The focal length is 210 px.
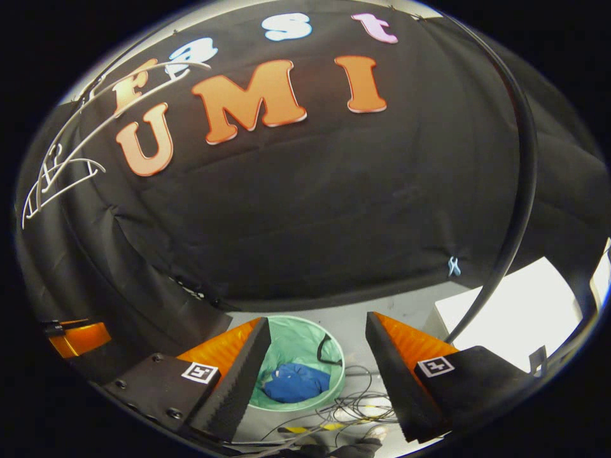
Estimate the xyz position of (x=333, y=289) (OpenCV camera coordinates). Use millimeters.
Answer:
(147, 357, 1020)

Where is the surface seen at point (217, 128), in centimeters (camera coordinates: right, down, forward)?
(-31.5, -40.5, 59.6)

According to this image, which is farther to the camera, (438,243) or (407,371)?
(438,243)

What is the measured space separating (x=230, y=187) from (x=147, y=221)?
1.691 ft

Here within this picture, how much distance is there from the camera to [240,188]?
0.733m

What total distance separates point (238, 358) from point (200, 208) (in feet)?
2.677

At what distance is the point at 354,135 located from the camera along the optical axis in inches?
24.74

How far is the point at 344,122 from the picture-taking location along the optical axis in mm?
605

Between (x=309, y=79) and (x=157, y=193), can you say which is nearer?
(x=309, y=79)

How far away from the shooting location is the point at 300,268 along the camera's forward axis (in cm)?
94.1

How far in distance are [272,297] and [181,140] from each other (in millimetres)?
979

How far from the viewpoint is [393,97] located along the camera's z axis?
53.8 centimetres

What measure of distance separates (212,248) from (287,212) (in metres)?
0.421

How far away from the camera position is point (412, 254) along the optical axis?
2.882ft

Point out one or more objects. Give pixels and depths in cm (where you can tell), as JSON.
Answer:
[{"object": "small pale blue clip", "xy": [454, 266], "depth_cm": 83.6}, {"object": "dark curved pole", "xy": [522, 184]}, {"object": "hamper", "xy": [296, 340], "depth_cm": 67.9}]

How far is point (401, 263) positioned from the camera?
91.0 cm

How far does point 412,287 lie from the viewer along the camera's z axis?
3.140 feet
